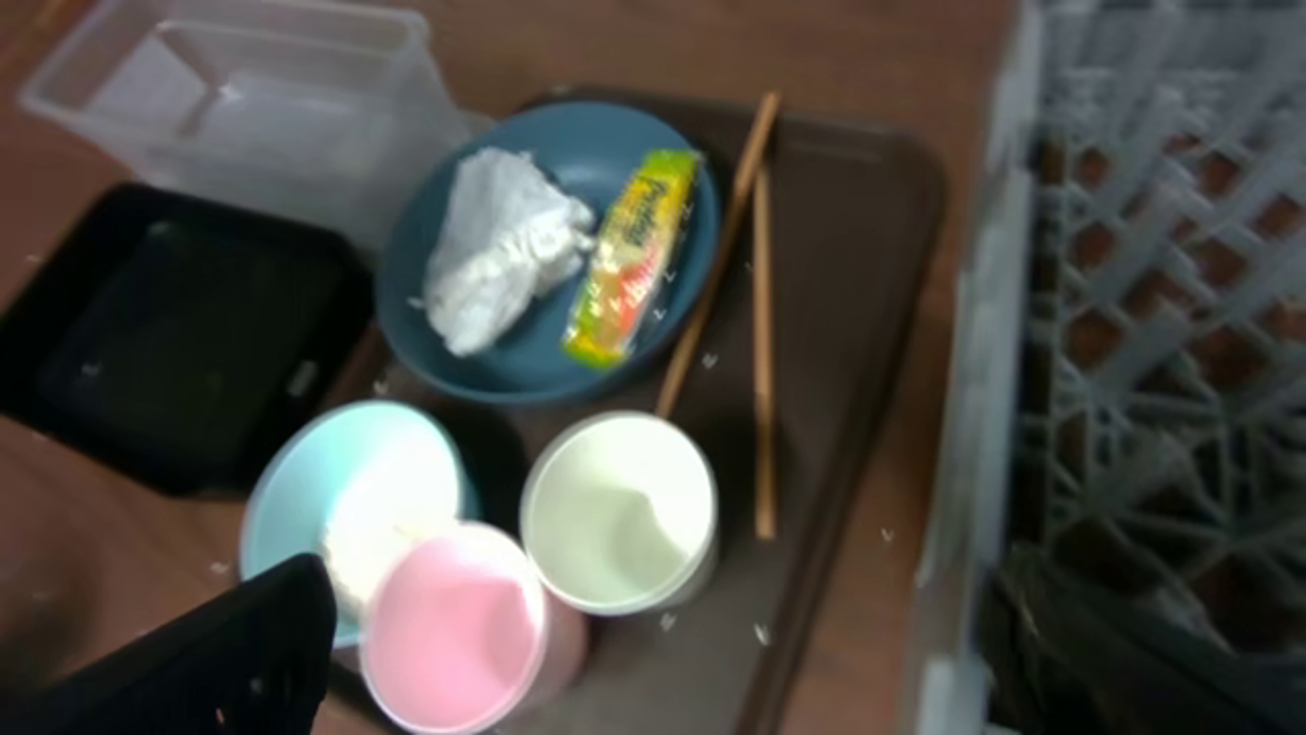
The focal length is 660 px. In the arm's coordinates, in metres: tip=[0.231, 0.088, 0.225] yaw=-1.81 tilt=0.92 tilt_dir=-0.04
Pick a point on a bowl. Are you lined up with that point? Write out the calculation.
Bowl: at (623, 527)
Going straight down, the gripper lands at: (775, 669)
Gap right in the picture: about -0.068 m
Gap up in the picture: about 0.064 m
Picture right, in the arm's axes = (cos(yaw), sin(yaw)) = (cos(-1.81), sin(-1.81)) = (-0.237, -0.972)
Picture up, in the arm's axes = (-sin(yaw), cos(yaw)) = (0.972, -0.237)
Move = gap right * picture right + gap up * picture up = -0.068 * (-0.237, -0.972) + 0.064 * (0.972, -0.237) = (0.078, 0.051) m
Goal = tip + move = (0.231, 0.088) + (0.078, 0.051) = (0.309, 0.139) m
Length of the move = sqrt(0.078^2 + 0.051^2) = 0.093 m
Lined up (within 0.02 m)? 0.093 >= 0.02, so no
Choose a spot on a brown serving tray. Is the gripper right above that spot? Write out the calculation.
Brown serving tray: at (686, 680)
Going straight down, the gripper lands at: (775, 669)
Gap right in the picture: about -0.041 m
Gap up in the picture: about -0.005 m
Picture right, in the arm's axes = (cos(yaw), sin(yaw)) = (cos(-1.81), sin(-1.81)) = (-0.237, -0.972)
Picture up, in the arm's axes = (-sin(yaw), cos(yaw)) = (0.972, -0.237)
Move = gap right * picture right + gap up * picture up = -0.041 * (-0.237, -0.972) + (-0.005) * (0.972, -0.237) = (0.005, 0.041) m
Goal = tip + move = (0.231, 0.088) + (0.005, 0.041) = (0.236, 0.129) m
Length of the move = sqrt(0.005^2 + 0.041^2) = 0.041 m
Lined up (within 0.02 m)? 0.041 >= 0.02, so no
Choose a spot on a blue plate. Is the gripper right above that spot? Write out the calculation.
Blue plate: at (586, 139)
Going straight down, the gripper lands at: (775, 669)
Gap right in the picture: about -0.092 m
Gap up in the picture: about 0.302 m
Picture right, in the arm's axes = (cos(yaw), sin(yaw)) = (cos(-1.81), sin(-1.81)) = (-0.237, -0.972)
Picture up, in the arm's axes = (-sin(yaw), cos(yaw)) = (0.972, -0.237)
Move = gap right * picture right + gap up * picture up = -0.092 * (-0.237, -0.972) + 0.302 * (0.972, -0.237) = (0.315, 0.018) m
Goal = tip + move = (0.231, 0.088) + (0.315, 0.018) = (0.546, 0.106) m
Length of the move = sqrt(0.315^2 + 0.018^2) = 0.316 m
Lined up (within 0.02 m)? 0.316 >= 0.02, so no
